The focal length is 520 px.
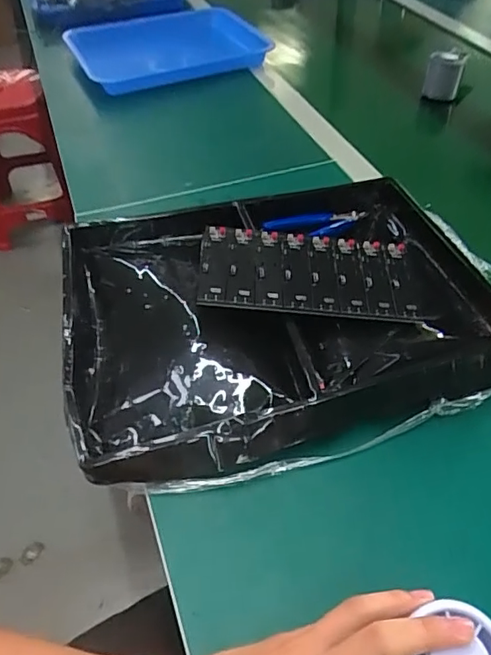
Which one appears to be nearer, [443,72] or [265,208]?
[265,208]

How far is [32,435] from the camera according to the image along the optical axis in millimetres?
1943

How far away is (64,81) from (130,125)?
0.236 metres

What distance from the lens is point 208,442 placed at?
1.280 ft

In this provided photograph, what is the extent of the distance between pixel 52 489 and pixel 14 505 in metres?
0.140

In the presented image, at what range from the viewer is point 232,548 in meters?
0.364

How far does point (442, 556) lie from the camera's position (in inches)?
14.14

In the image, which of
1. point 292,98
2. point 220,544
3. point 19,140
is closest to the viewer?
point 220,544

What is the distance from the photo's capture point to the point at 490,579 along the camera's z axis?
34.8cm

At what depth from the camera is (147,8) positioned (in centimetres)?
111.2

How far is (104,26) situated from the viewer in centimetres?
99.0

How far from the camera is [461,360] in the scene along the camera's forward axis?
421 mm

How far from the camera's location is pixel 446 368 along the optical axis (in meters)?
0.419

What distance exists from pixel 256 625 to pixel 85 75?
88.4 centimetres

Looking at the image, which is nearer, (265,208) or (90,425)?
(90,425)

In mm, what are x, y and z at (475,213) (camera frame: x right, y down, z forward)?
(487, -241, 1092)

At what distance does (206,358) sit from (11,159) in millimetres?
1898

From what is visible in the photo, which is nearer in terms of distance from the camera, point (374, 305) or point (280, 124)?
point (374, 305)

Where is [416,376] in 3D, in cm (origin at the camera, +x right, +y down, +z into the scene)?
(13.6, 3.9, 41.1)

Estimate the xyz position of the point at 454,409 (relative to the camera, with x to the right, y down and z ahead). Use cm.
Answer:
(17.5, 6.9, 43.2)

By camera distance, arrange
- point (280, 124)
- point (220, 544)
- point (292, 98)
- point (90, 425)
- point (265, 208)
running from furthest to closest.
point (292, 98)
point (280, 124)
point (265, 208)
point (90, 425)
point (220, 544)

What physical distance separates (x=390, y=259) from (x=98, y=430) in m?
0.308

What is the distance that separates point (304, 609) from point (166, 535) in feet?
0.346
